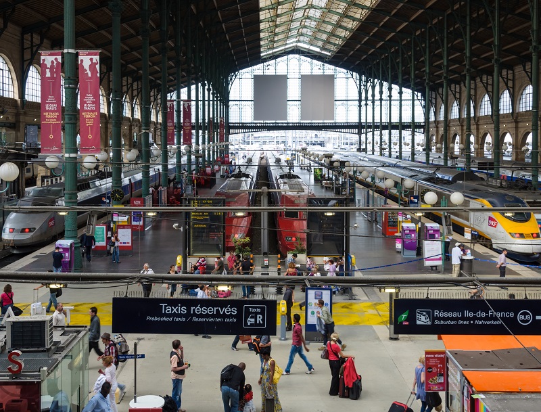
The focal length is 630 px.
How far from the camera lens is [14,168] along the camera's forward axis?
59.7ft

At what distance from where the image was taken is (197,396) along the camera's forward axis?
11352 millimetres

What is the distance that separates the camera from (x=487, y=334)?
375 inches

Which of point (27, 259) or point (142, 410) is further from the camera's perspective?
point (27, 259)

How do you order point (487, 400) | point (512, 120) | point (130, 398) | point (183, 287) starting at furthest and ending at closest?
point (512, 120) > point (183, 287) > point (130, 398) > point (487, 400)

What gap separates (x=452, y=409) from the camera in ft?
27.7

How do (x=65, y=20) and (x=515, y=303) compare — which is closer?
(x=515, y=303)

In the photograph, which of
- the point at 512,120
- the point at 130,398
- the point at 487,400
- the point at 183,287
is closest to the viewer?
the point at 487,400

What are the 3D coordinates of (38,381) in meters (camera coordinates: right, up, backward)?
(-2.71, -2.05, -7.31)

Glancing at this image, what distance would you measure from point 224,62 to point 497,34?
4262 cm

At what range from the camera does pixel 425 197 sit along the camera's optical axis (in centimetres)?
2233

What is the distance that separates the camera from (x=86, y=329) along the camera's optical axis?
30.0 ft

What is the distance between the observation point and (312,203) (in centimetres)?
2239

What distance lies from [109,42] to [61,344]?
1577 inches

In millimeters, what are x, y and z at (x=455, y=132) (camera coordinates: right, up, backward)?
(22487, 8962, -76312)

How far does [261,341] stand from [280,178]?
22095 millimetres

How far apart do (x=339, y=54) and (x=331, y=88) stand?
513 cm

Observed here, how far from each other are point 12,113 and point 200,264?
26.0 meters

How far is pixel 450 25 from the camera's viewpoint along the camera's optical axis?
47250 millimetres

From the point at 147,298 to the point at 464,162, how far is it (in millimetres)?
49785

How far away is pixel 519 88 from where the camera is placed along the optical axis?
57.8 m

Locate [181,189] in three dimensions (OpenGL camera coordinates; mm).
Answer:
(-5459, 1038, -38531)
